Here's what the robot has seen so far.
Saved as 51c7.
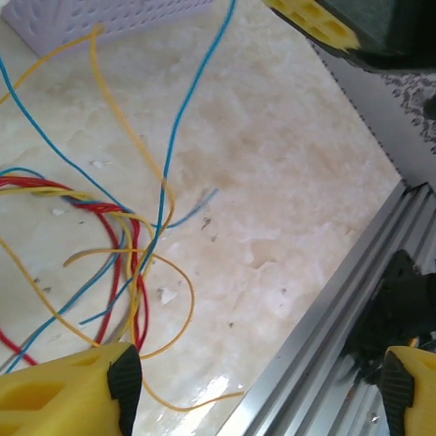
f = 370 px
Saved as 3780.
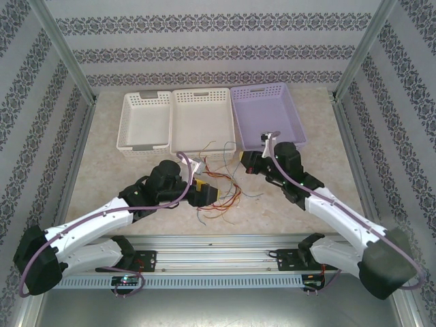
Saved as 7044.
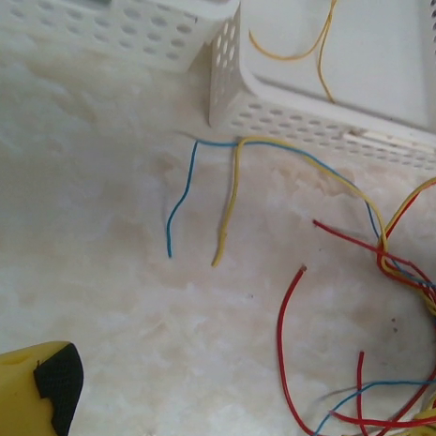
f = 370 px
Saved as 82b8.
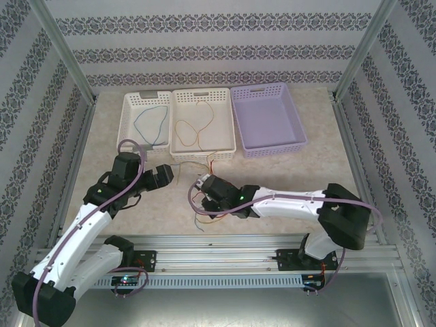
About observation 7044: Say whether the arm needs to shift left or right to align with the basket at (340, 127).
Right
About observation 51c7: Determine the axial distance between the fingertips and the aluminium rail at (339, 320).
23.9 centimetres
